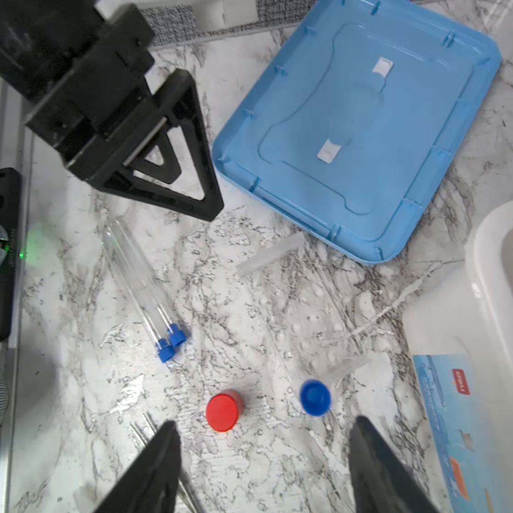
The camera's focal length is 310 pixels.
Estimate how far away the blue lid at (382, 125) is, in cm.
37.8
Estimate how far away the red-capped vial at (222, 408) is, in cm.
27.2
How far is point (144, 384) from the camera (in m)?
0.313
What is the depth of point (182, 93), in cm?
14.7
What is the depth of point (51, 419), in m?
0.308
